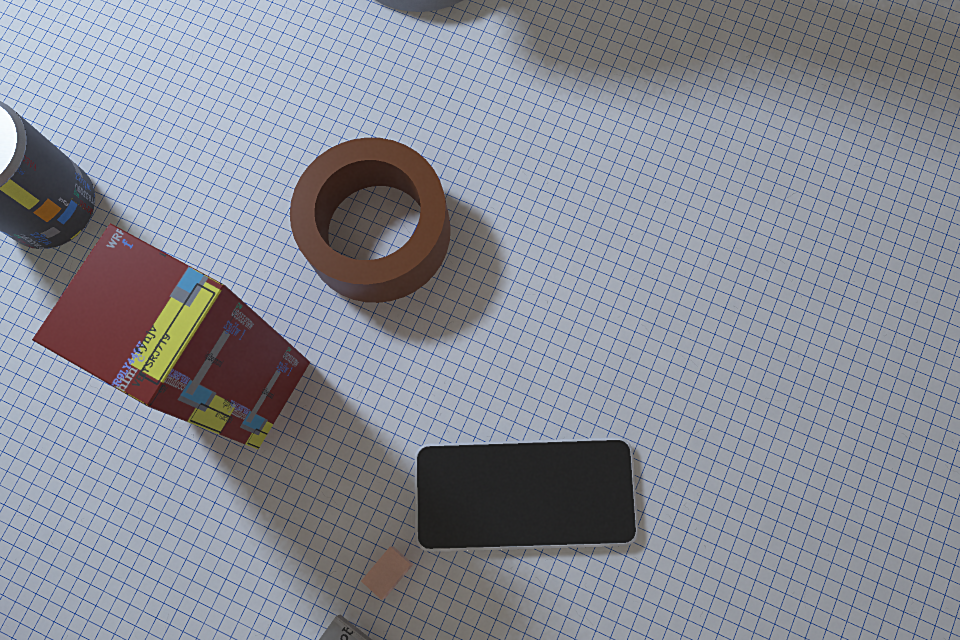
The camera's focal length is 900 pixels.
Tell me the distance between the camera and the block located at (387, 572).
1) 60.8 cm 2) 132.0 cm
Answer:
1
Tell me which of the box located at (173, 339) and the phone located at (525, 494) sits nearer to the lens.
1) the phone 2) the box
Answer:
2
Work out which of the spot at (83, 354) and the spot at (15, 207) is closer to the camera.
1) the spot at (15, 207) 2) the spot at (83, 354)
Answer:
2
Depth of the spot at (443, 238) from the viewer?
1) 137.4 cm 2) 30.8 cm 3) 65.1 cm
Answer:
3
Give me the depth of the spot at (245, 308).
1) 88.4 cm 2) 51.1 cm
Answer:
2
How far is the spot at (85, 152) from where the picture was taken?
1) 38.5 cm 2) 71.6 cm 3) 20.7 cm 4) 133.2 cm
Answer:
2
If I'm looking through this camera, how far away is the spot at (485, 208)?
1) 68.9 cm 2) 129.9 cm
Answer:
1
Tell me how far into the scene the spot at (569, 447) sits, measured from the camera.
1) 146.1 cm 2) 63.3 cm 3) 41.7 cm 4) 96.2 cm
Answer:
2
